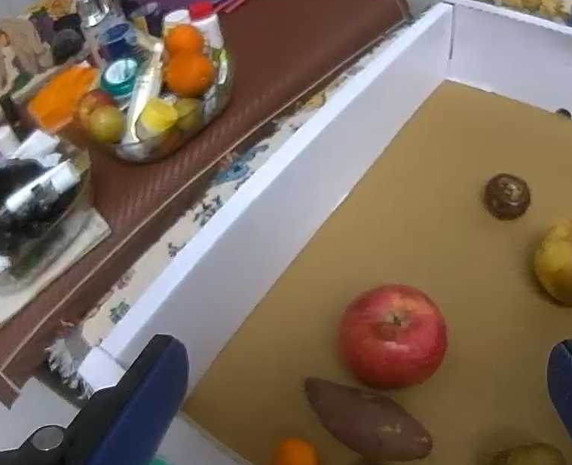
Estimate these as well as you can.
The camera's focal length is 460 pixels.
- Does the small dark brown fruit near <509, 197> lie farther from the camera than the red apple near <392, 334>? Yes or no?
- yes
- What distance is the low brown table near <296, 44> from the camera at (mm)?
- I'd estimate 755 millimetres.
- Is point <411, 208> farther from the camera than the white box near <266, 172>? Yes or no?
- yes
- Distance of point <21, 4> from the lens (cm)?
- I'd estimate 214.2 centimetres.
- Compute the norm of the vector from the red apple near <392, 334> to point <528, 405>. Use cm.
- It's about 11.3 centimetres.
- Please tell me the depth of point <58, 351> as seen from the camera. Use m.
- About 0.376 metres.
